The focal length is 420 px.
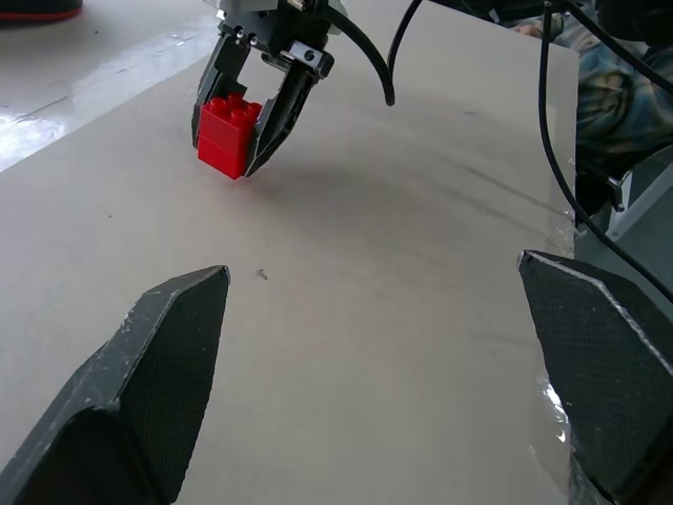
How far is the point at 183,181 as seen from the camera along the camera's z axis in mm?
272

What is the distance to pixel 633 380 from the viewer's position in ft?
0.206

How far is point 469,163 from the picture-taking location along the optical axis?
1.116ft

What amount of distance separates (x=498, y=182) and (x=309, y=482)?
264 mm

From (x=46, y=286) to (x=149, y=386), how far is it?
18.2 centimetres

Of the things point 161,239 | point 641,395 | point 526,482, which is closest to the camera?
point 641,395

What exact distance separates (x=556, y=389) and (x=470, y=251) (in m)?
0.191

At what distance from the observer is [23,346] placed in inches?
7.18

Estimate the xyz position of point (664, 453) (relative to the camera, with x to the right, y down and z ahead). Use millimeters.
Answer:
(47, 29, 59)

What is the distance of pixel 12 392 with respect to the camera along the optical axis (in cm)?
16.9

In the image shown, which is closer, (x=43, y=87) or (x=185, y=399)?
(x=185, y=399)

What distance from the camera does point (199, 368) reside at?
0.082 meters

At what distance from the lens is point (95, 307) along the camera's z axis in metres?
0.201

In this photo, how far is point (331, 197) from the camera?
0.283 metres

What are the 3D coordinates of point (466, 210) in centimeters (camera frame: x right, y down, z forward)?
(9.3, -3.1, 29.8)

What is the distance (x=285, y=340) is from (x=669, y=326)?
0.165m

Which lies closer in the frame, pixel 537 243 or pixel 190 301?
pixel 190 301

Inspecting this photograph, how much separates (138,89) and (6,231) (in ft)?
0.562

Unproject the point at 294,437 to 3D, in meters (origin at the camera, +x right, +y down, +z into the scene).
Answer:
(-0.017, 0.077, 0.173)

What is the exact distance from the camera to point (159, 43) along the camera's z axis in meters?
0.397

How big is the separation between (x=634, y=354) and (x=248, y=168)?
0.237 m

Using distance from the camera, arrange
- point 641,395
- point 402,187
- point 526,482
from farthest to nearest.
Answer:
point 402,187
point 526,482
point 641,395

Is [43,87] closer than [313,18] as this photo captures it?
No
